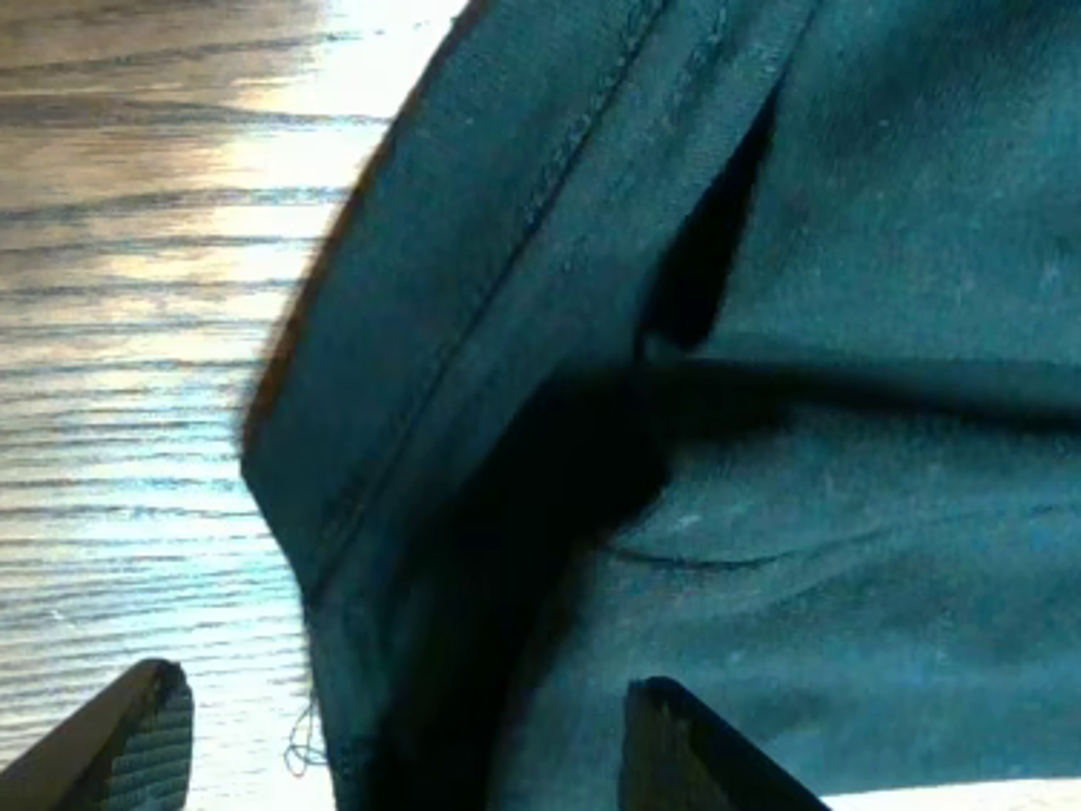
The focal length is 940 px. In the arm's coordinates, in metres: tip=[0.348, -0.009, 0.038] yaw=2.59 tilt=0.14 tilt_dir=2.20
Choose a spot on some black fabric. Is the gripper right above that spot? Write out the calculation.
Black fabric: at (815, 308)
Going straight down, the gripper lands at: (367, 467)
Error right in the image ≈ 0.060 m
Error up in the image ≈ 0.024 m
Image right, in the arm's axes = (cos(yaw), sin(yaw)) = (cos(2.59), sin(2.59)) = (-0.852, 0.524)
Image up, in the arm's axes = (-sin(yaw), cos(yaw)) = (-0.524, -0.852)
Move = error right · image right + error up · image up = 0.060 · (-0.852, 0.524) + 0.024 · (-0.524, -0.852) = (-0.064, 0.011) m
Goal = tip + move = (0.348, -0.009) + (-0.064, 0.011) = (0.284, 0.002) m
Distance to move = √((-0.064)² + 0.011²) = 0.065 m
Lined up (within 0.02 m)? 0.065 ≥ 0.02, so no
